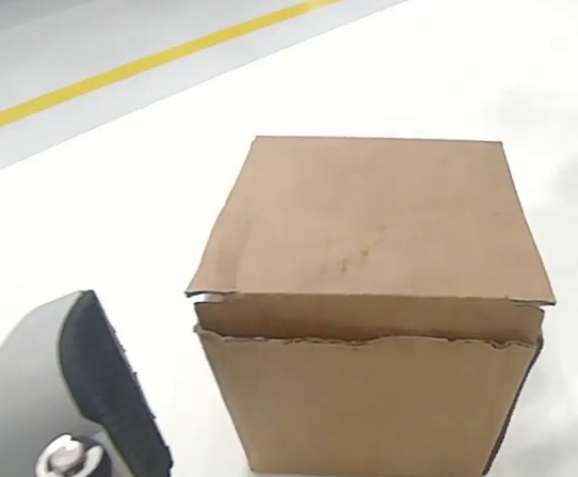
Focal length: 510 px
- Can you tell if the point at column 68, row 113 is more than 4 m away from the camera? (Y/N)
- N.
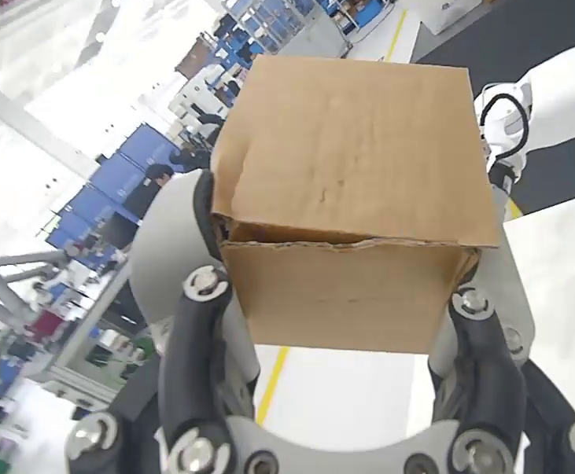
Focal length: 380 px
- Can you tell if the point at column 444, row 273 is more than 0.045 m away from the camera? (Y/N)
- Y.
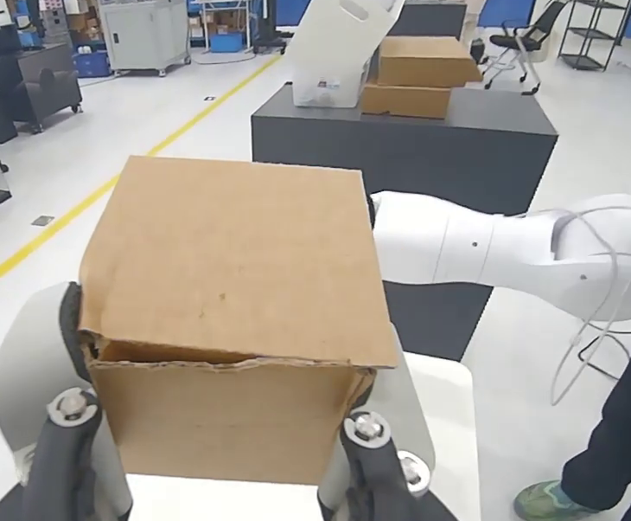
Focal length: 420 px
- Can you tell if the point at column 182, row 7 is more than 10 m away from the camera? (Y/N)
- N.
